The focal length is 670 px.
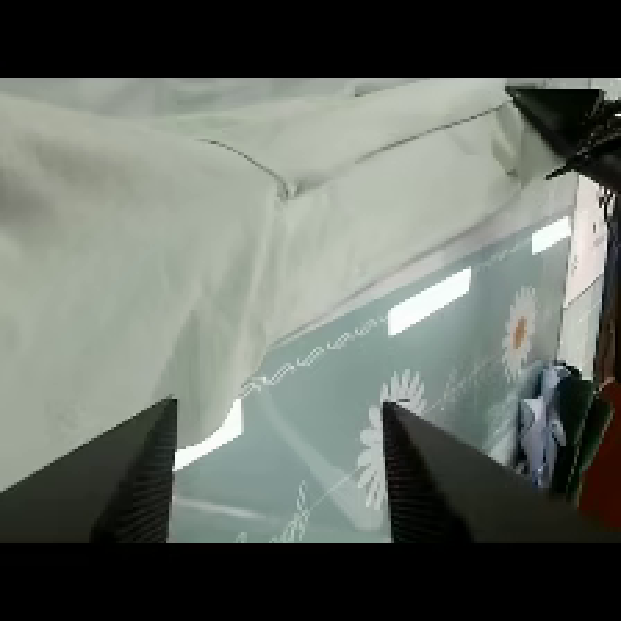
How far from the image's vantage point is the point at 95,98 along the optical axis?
265 mm

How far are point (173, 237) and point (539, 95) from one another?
46.5 cm

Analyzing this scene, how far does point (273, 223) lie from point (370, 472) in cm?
25.3

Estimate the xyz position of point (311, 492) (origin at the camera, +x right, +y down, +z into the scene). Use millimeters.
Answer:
(16, 120, 465)

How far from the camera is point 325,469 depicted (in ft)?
1.556

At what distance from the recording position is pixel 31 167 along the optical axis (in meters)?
0.248

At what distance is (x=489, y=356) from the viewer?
2.354ft

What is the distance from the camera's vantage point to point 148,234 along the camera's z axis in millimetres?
298

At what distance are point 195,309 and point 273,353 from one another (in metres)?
0.078

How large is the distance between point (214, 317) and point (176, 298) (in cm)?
2.7

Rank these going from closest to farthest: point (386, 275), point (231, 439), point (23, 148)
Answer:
point (23, 148) < point (231, 439) < point (386, 275)

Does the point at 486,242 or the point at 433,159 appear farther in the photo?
the point at 486,242

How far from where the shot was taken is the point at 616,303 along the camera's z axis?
1.165 meters

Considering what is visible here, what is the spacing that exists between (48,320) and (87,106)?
0.283 feet

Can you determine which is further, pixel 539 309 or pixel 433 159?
pixel 539 309

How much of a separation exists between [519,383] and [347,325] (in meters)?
0.455

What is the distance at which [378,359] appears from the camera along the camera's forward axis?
50.9 centimetres

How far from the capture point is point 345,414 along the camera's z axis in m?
0.483

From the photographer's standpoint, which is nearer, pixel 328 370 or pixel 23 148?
pixel 23 148

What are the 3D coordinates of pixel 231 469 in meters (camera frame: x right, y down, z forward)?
(-0.033, 0.086, 0.383)

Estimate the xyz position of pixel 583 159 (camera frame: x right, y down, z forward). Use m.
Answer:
(0.279, -0.154, 0.631)

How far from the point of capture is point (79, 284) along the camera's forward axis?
27.4 cm

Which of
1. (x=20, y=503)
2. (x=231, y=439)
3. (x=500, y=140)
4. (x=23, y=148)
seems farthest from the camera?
(x=500, y=140)
